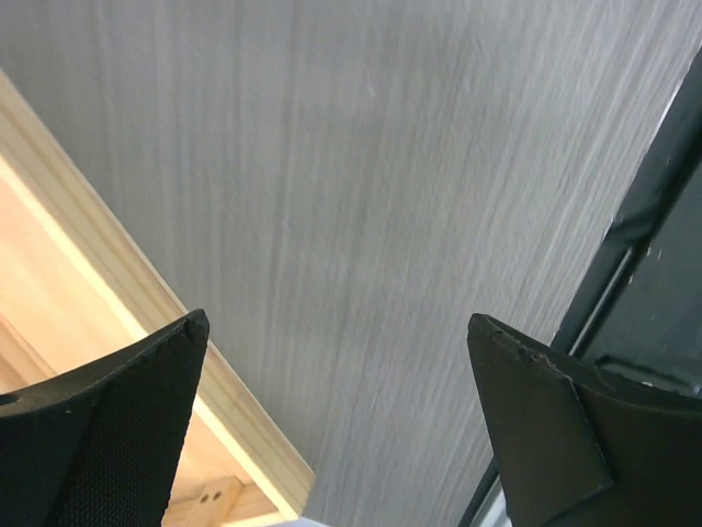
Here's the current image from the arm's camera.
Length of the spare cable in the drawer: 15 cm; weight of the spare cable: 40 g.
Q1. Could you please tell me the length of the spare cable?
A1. It is 15 cm.

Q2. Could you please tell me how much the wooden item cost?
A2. I'm afraid the photo can't show what it cost.

Q3. If I'm looking through this camera, how far away is pixel (x=569, y=224)? Use centimeters. Number only.
A3. 28.9

Q4. Let me check the distance from the table located at (x=362, y=220) to pixel (x=614, y=30). Use centimeters. Number only.
A4. 19.0

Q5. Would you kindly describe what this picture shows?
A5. A gripper's two dark fingers are held above a grey, streaked surface, with a light wooden box-like item at the lower left and a black object along the right edge.

Q6. Estimate the camera's range to the table located at (x=362, y=220). Use centimeters. Number only.
A6. 32.4

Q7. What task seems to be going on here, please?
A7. Unclear; perhaps moving toward something on the surface.

Q8. Pixel (x=676, y=144) and the wooden tray located at (x=66, y=331): which one is nearer to the camera?
A8. pixel (x=676, y=144)

